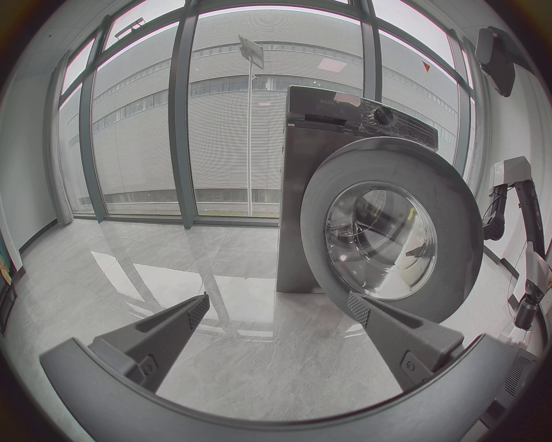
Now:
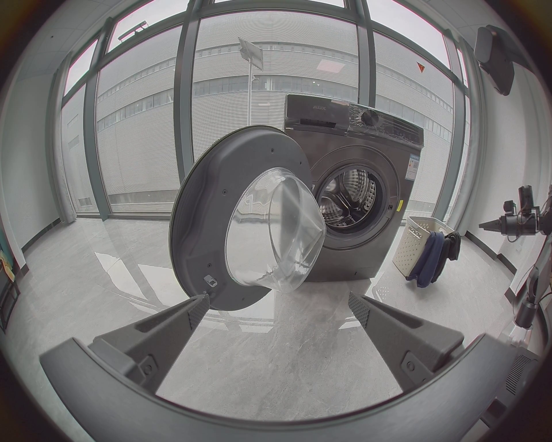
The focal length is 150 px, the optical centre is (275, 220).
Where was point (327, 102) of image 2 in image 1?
[337, 95]
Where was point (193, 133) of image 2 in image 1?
[189, 133]
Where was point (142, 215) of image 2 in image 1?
[137, 218]
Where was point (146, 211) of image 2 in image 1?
[142, 213]
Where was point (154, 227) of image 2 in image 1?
[149, 230]
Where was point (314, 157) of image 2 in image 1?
[321, 159]
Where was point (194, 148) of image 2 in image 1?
[190, 148]
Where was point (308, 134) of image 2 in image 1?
[314, 133]
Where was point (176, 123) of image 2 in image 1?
[171, 121]
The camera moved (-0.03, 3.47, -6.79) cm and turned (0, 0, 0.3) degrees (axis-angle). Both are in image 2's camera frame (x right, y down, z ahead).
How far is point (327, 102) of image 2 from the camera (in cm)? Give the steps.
Same point in image 1: (337, 95)
Lens distortion: too large to triangulate
Estimated depth ≈ 39.5 cm
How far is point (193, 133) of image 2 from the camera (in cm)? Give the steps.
Same point in image 1: (189, 133)
Lens distortion: too large to triangulate
Estimated depth ≈ 107.9 cm
